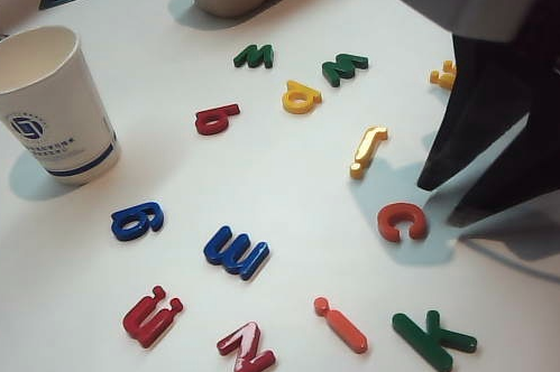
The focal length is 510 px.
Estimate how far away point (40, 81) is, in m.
0.285
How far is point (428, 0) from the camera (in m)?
0.170
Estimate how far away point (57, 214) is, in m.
0.338
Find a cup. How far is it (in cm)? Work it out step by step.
Pixel: (71, 142)
Edges: (17, 138), (88, 70)
Size in the image = sqrt((88 - 17)^2 + (138 - 70)^2) = 98 px
Physical size: about 6.1 cm
Depth = focal length * physical size / size in the image = 510 * 6.1 / 98 = 31.7 cm
